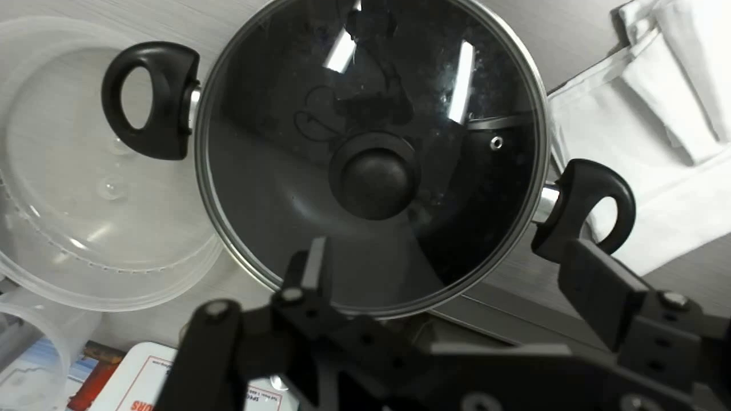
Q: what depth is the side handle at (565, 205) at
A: 30 centimeters
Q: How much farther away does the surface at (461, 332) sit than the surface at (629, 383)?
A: 33 centimeters
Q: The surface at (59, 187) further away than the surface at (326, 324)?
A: yes
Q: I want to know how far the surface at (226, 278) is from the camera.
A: 45 centimeters
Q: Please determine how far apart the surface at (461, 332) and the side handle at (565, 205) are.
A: 17 centimeters
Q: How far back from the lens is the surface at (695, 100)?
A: 36 centimeters
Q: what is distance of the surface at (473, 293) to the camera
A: 44 centimeters
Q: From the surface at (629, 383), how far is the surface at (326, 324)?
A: 6 centimeters
